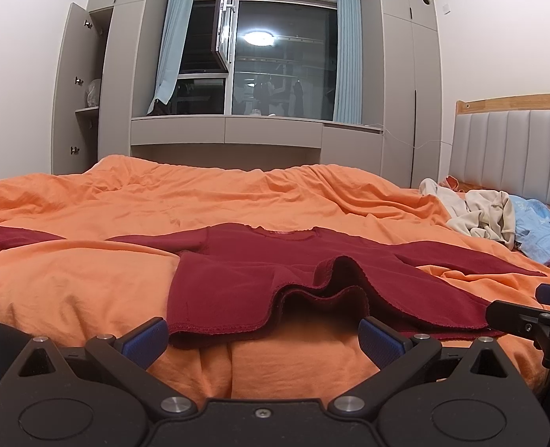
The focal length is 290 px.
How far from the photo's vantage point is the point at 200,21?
2.243 meters

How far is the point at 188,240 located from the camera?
57.7 cm

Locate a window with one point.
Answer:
[280,59]

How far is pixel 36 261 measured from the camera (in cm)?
23.4

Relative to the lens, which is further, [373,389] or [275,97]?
[275,97]

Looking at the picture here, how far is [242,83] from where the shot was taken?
2.604 meters

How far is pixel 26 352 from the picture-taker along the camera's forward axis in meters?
0.064

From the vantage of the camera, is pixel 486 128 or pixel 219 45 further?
pixel 219 45

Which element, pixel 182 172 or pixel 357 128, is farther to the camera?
pixel 357 128

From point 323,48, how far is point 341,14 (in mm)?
464

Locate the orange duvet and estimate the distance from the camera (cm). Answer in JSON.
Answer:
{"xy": [62, 284], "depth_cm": 21.1}

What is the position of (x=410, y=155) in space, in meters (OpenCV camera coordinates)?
(1.035, -0.537, 2.054)

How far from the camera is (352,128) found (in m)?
1.988

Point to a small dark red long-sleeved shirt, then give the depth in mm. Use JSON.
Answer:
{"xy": [244, 279], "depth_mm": 283}

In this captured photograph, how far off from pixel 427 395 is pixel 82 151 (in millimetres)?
2553

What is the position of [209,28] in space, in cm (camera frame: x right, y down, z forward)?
(-58.8, -183.9, 227.5)

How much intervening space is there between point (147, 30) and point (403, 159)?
221.3 centimetres

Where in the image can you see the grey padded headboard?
(516,154)

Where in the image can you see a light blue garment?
(544, 229)

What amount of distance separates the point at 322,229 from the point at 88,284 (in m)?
0.564

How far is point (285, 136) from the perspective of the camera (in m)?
1.966

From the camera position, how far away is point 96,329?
0.604ft
